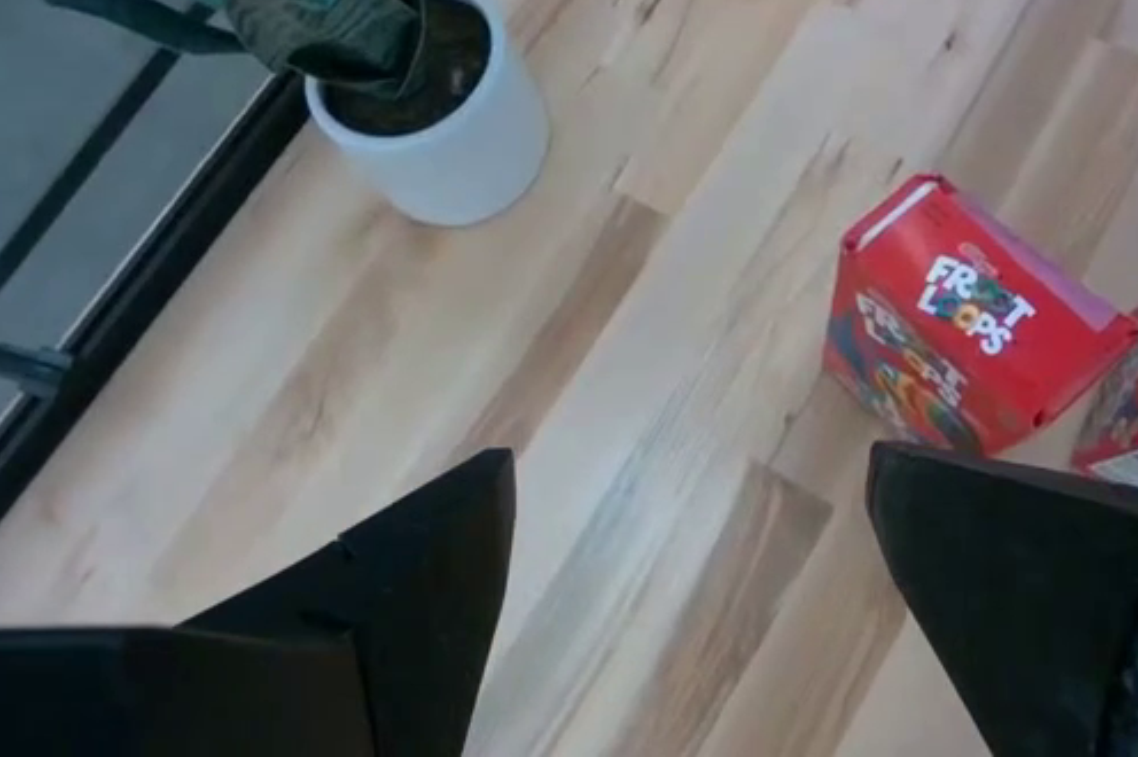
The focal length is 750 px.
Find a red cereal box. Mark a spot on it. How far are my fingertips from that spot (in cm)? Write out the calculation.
Where the fingertips would meet: at (688, 481), depth ≈ 11.0 cm
Red cereal box: at (971, 340), depth ≈ 20.8 cm
Ahead = object depth − fingertip depth = 20.8 − 11.0 = 9.8 cm
Right of the fingertips ≈ 8.9 cm
Down from the fingertips ≈ -2.2 cm
Straight-line distance = √(ahead² + right² + down²) = √(9.8² + 8.9² + (-2.2)²) = 13.4 cm
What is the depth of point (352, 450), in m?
0.358
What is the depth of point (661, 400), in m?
0.342
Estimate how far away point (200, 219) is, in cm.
40.3
